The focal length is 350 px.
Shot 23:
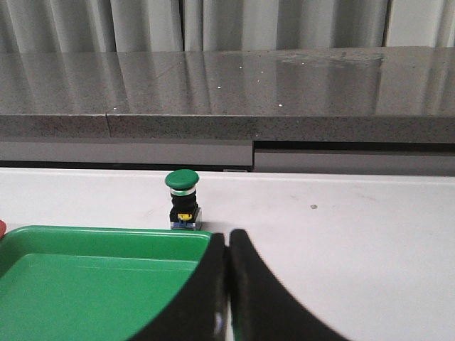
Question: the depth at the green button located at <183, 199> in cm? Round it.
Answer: 39 cm

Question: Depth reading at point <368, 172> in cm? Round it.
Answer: 54 cm

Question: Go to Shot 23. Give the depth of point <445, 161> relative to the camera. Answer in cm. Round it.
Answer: 52 cm

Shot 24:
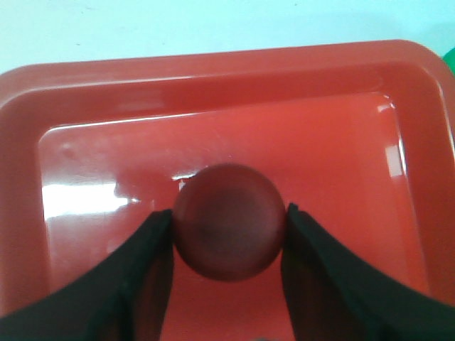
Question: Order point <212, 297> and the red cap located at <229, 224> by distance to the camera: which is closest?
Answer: the red cap located at <229, 224>

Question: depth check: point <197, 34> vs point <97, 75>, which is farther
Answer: point <197, 34>

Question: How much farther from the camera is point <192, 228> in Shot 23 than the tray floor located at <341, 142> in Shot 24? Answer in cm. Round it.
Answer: 18 cm

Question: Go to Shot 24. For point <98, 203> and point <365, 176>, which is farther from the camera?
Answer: point <365, 176>

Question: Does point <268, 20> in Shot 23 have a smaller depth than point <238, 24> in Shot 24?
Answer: no

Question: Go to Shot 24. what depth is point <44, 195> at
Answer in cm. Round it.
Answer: 19 cm

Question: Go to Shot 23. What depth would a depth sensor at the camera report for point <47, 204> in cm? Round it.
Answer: 50 cm

